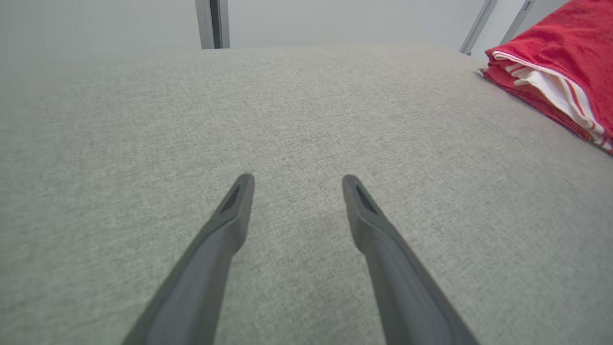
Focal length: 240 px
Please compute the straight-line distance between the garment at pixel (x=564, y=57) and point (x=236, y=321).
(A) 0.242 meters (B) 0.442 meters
(B) 0.442 meters
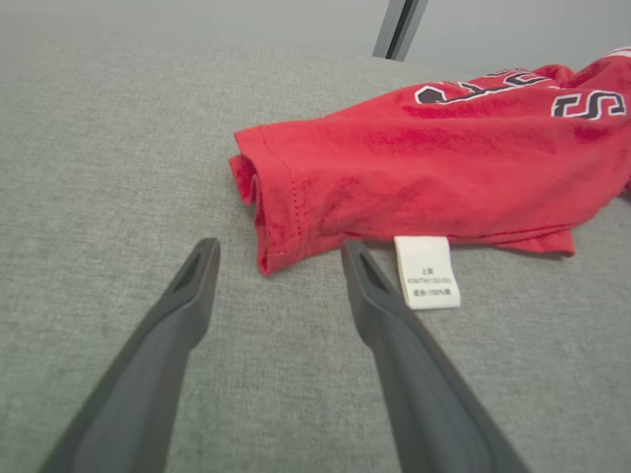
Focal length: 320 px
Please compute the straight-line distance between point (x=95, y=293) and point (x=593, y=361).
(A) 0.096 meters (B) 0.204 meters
(B) 0.204 meters
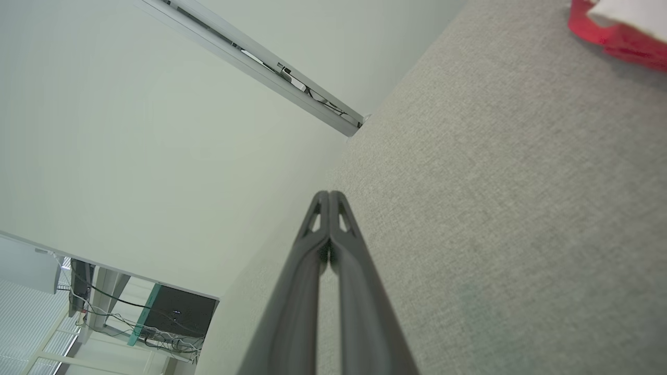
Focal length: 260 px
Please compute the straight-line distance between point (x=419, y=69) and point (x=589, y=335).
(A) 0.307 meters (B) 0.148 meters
(A) 0.307 meters
